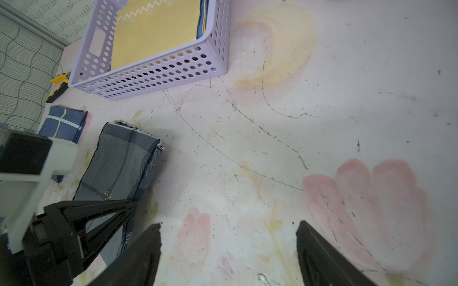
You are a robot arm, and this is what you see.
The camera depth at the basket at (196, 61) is 24.2 cm.
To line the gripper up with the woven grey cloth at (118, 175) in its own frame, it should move 18.3 cm left and 8.1 cm down.
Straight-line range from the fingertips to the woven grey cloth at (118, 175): 25.1 cm.
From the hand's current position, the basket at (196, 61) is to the left.
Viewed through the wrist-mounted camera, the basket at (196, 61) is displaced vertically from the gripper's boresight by 8.0 cm up.
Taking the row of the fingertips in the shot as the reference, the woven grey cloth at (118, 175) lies above it.
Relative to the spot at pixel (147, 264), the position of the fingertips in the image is higher.
